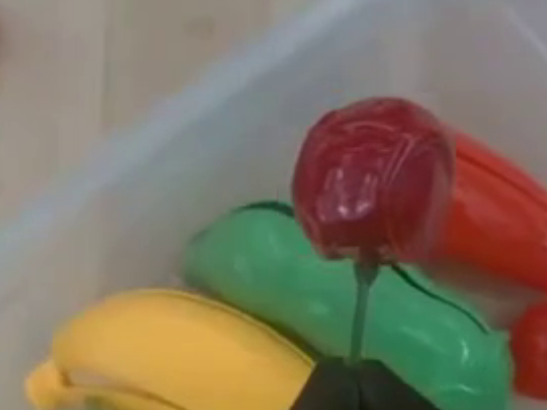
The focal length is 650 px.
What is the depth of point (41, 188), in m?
0.186
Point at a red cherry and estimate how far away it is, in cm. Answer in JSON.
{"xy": [374, 162], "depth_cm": 8.9}
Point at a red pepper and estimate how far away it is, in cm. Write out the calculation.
Position in the image: (509, 237)
Edge pixels: (500, 277), (530, 179)
Size in pixels = sqrt((530 - 500)**2 + (277 - 179)**2) = 102 px
Real size ~ 2.6 cm
Depth = focal length * real size / size in pixels = 650 * 2.6 / 102 = 16.6 cm
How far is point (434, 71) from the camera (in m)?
0.191
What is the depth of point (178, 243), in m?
0.185
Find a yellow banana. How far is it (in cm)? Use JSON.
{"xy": [164, 354], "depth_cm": 14.6}
